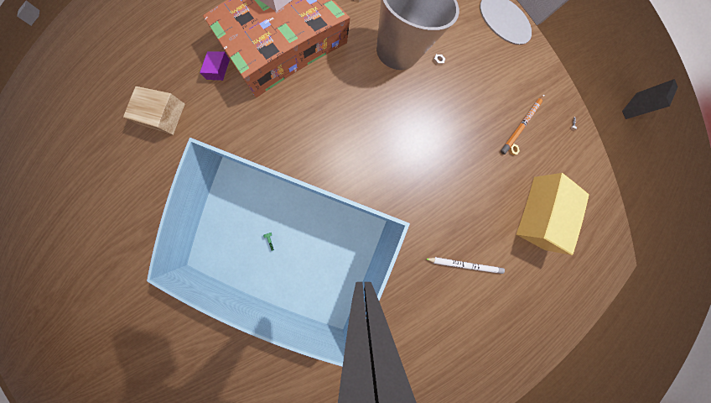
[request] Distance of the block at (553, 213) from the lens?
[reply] 26.9 centimeters
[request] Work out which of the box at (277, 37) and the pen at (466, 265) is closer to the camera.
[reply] The box
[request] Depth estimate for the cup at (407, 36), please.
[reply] 23.1 centimeters
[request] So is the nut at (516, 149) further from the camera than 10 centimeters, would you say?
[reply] Yes
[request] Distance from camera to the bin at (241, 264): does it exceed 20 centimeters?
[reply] Yes
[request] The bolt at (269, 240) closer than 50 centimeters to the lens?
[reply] Yes
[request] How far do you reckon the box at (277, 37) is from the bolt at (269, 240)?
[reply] 21.7 centimeters
